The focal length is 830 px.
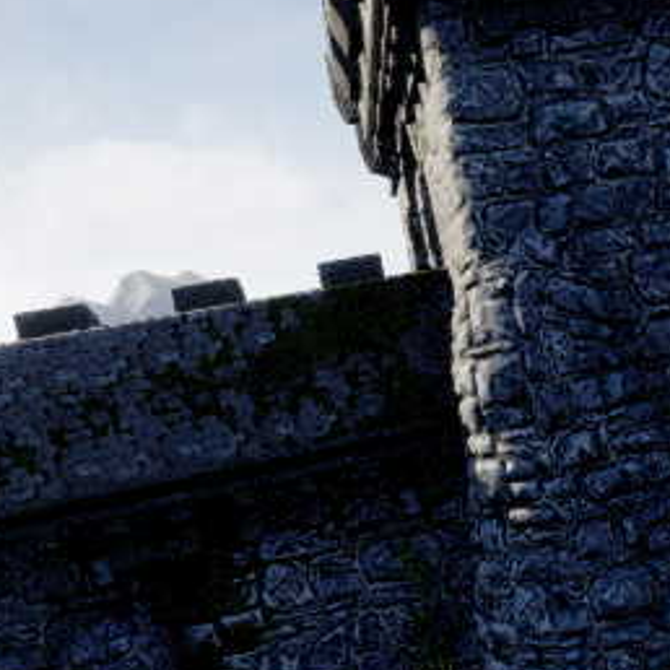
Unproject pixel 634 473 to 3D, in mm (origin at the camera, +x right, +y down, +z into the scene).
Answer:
(4036, 1884, 10586)

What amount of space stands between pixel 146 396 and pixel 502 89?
285 inches

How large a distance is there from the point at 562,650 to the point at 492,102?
7.47 meters

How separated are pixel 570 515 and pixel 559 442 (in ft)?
3.17

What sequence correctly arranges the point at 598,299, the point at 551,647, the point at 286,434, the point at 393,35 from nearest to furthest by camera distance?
the point at 551,647, the point at 598,299, the point at 393,35, the point at 286,434

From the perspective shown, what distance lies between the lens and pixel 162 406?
46.0 ft

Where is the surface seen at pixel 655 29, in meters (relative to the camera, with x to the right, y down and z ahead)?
(4.62, -4.41, 11.49)

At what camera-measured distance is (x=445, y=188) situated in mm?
12614

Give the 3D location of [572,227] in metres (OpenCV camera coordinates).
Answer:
(3.36, -1.52, 11.37)

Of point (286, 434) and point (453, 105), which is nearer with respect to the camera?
point (453, 105)

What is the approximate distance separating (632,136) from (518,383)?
3993 mm

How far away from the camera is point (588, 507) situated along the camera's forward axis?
1046cm

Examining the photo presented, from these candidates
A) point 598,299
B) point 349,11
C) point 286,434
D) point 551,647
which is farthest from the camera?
point 349,11

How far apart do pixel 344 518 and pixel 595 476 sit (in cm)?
517

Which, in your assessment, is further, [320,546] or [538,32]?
[320,546]

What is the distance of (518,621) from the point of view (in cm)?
1078

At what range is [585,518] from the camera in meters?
10.4

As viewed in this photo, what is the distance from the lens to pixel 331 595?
14261 millimetres

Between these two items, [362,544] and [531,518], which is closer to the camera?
[531,518]

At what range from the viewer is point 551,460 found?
10.6m

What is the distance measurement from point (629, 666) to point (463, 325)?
5062mm

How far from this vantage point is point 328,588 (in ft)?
46.8

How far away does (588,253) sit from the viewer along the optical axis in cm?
1135
